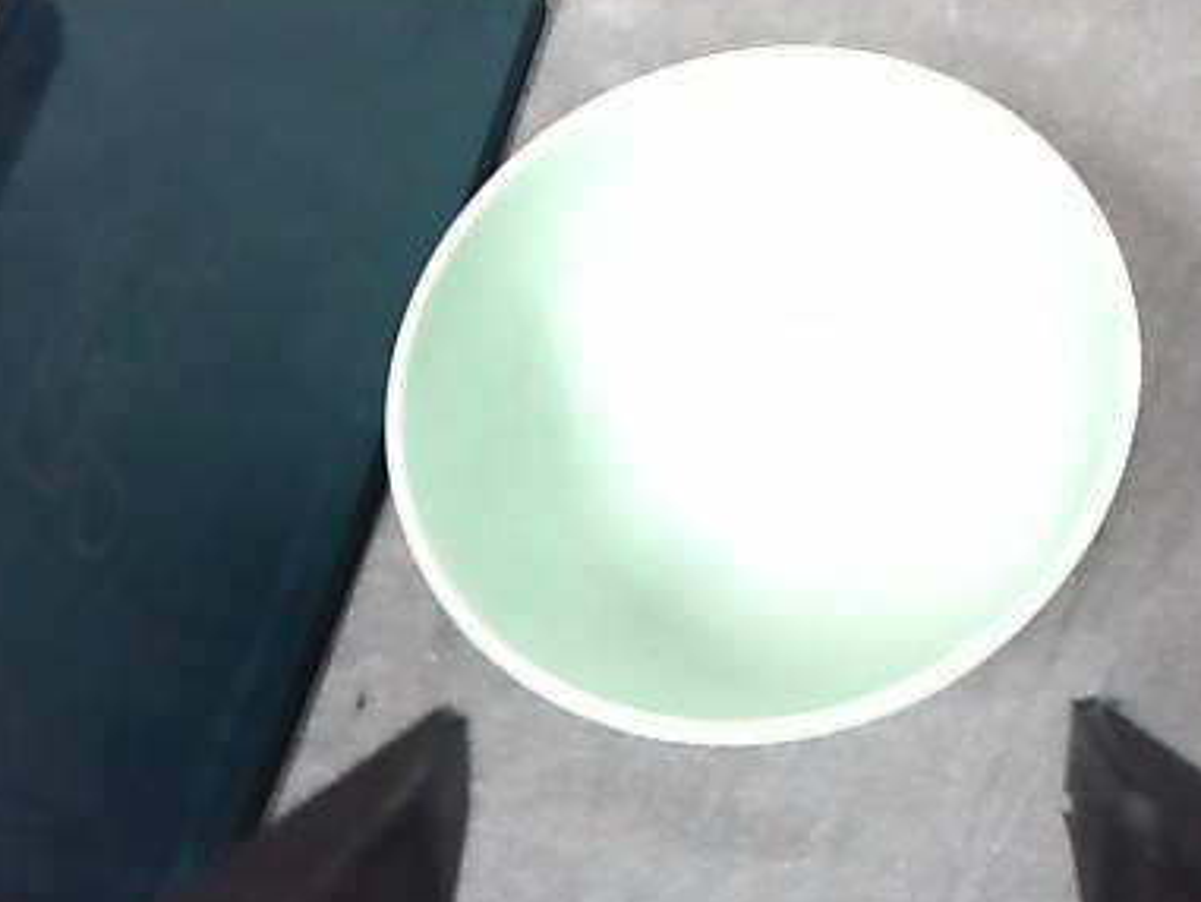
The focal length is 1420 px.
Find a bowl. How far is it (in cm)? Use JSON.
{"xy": [767, 383], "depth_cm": 31.6}
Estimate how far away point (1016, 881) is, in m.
0.26
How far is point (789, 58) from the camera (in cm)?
29.1
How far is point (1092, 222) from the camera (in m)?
0.25
